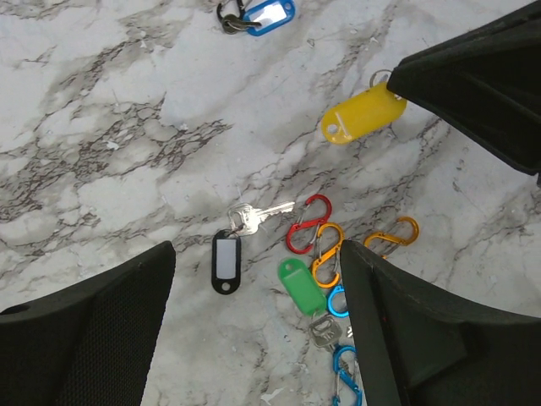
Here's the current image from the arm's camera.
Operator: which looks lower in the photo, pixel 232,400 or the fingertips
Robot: pixel 232,400
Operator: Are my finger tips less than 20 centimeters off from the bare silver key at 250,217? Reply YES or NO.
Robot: YES
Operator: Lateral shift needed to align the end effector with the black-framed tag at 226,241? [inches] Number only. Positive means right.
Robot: -1.1
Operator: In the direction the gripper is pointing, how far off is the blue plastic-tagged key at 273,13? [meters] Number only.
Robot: 0.226
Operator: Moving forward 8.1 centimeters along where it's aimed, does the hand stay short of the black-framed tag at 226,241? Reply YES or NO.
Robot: NO
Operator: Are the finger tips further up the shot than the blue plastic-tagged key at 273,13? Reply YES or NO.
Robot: NO
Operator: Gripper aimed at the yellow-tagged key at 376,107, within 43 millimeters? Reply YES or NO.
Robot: NO
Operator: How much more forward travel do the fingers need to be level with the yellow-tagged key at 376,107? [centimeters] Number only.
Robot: 7.2
